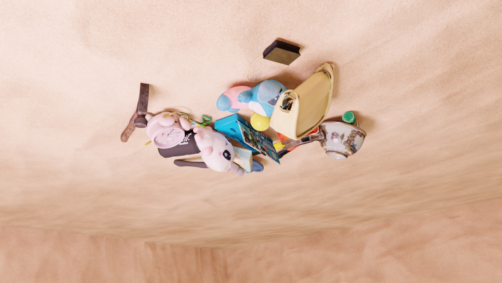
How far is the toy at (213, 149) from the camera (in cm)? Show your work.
Endpoints: (205, 128), (221, 172)
Physical size: about 15.1 cm
Size in pixels = sqrt((221 - 205)^2 + (172 - 128)^2) = 47 px
Focal length: about 360 px
Distance = focal length * physical size / size in pixels = 360 * 15.1 / 47 = 115.7 cm
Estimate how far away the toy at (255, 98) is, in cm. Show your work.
Endpoints: (216, 106), (286, 88)
Physical size: about 19.7 cm
Size in pixels = sqrt((286 - 216)^2 + (106 - 88)^2) = 72 px
Distance = focal length * physical size / size in pixels = 360 * 19.7 / 72 = 98.5 cm
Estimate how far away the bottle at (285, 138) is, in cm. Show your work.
Endpoints: (277, 137), (317, 131)
Physical size: about 13.5 cm
Size in pixels = sqrt((317 - 277)^2 + (137 - 131)^2) = 40 px
Distance = focal length * physical size / size in pixels = 360 * 13.5 / 40 = 121.5 cm
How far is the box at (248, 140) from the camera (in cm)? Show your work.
Endpoints: (214, 122), (279, 161)
Physical size: about 25.5 cm
Size in pixels = sqrt((279 - 214)^2 + (161 - 122)^2) = 76 px
Distance = focal length * physical size / size in pixels = 360 * 25.5 / 76 = 120.8 cm
